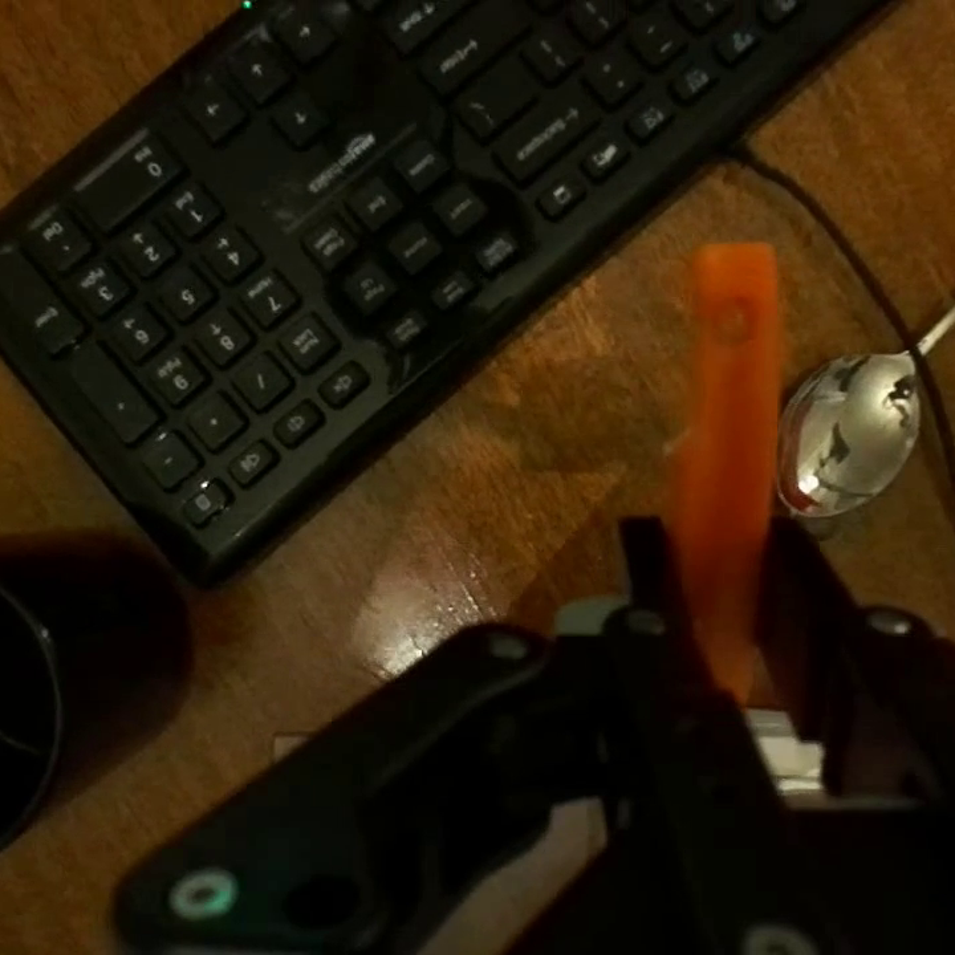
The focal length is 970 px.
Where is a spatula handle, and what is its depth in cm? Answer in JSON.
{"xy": [734, 330], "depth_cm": 14.6}
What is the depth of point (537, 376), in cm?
33.3
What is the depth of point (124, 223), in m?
0.312
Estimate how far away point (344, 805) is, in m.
0.093
